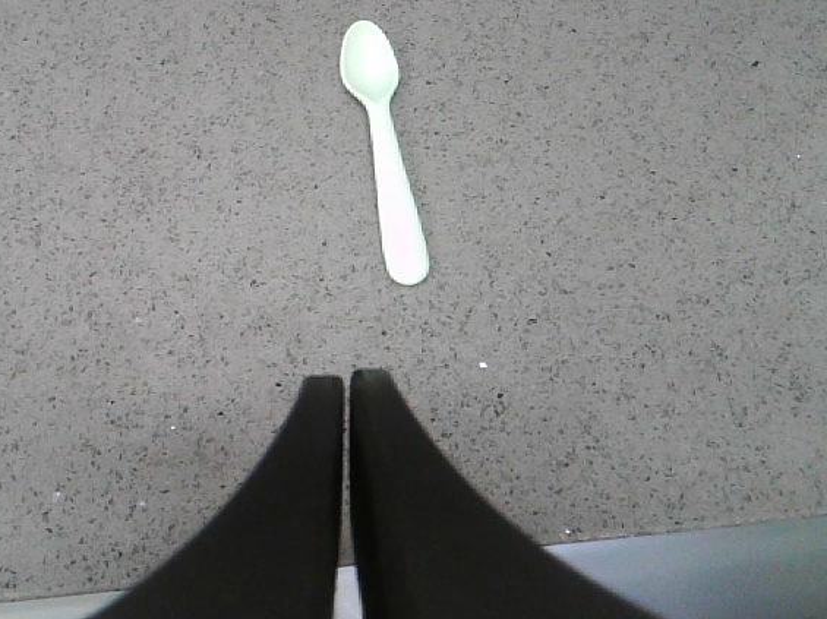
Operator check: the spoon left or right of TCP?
right
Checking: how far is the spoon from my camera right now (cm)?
37.1
